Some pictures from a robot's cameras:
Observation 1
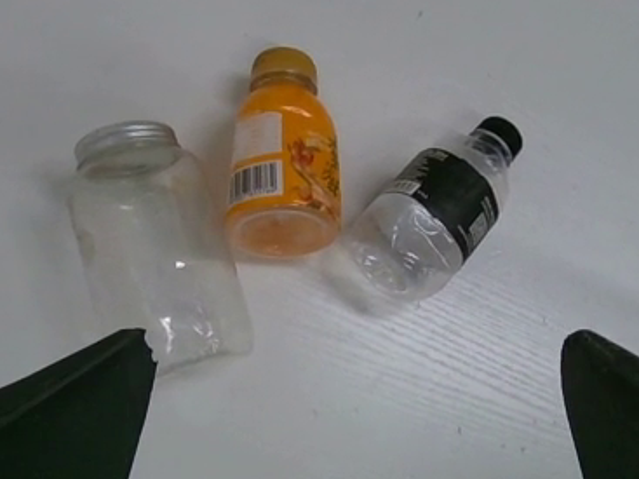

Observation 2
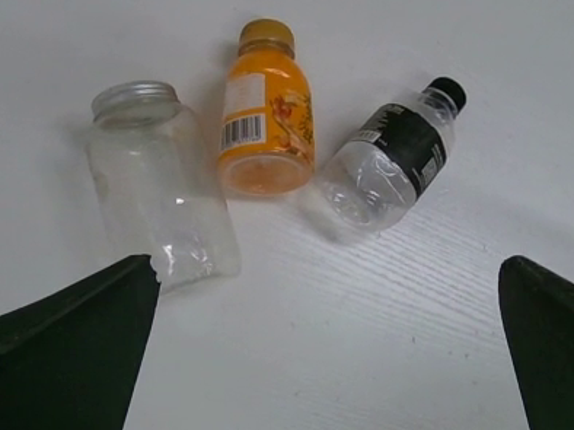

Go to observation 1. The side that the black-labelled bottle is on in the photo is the right.
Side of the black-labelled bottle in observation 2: right.
